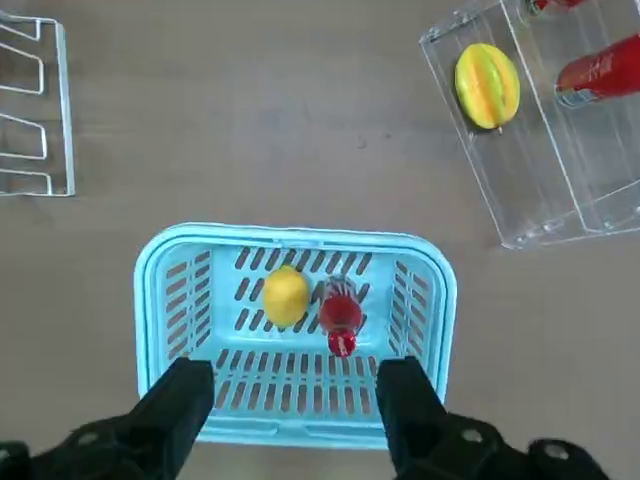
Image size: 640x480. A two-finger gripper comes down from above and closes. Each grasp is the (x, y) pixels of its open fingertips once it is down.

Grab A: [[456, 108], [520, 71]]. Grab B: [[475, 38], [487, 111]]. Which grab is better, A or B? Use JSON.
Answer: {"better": "A", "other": "finger_hits_object"}

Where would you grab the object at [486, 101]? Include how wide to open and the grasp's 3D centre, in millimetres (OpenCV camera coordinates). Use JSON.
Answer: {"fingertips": [[454, 104], [519, 67]], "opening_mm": 90, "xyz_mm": [205, -198, 481]}

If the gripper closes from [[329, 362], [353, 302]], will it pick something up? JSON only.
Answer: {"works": true}

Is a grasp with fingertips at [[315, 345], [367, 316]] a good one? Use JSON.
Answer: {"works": true}

